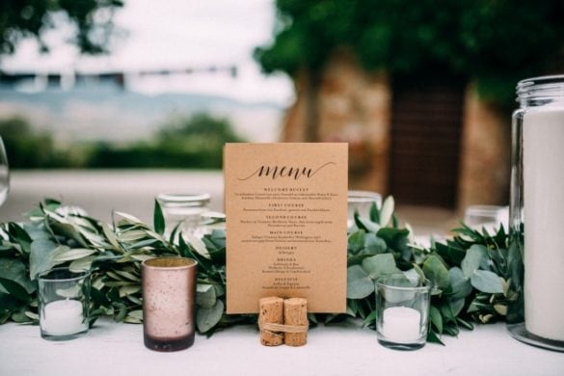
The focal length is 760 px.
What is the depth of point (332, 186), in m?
0.752
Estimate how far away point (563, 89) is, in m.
0.735
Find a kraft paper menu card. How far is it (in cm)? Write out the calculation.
Position in the image: (285, 224)
Edges: (285, 145), (287, 295)
Span in the image = √((287 − 285)² + (295 − 145)²) = 150 px
Actual span ≈ 14.9 cm
Distance from the camera = focal length × actual span / span in the image = 760 × 14.9 / 150 = 75.5 cm
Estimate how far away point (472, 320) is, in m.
0.808
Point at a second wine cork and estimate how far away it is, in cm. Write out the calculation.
Position in the image: (296, 320)
Edges: (295, 298), (296, 345)
Span in the image = √((296 − 295)² + (345 − 298)²) = 47 px
Actual span ≈ 4.5 cm
Distance from the camera = focal length × actual span / span in the image = 760 × 4.5 / 47 = 72.8 cm
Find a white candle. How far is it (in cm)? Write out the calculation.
Position in the image: (63, 317)
Edges: (40, 321), (82, 314)
Span in the image = √((82 − 40)² + (321 − 314)²) = 43 px
Actual span ≈ 4.1 cm
Distance from the camera = focal length × actual span / span in the image = 760 × 4.1 / 43 = 72.5 cm
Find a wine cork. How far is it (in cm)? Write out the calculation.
Position in the image: (271, 317)
Edges: (271, 296), (271, 345)
Span in the image = 345 − 296 = 49 px
Actual span ≈ 4.7 cm
Distance from the camera = focal length × actual span / span in the image = 760 × 4.7 / 49 = 72.9 cm
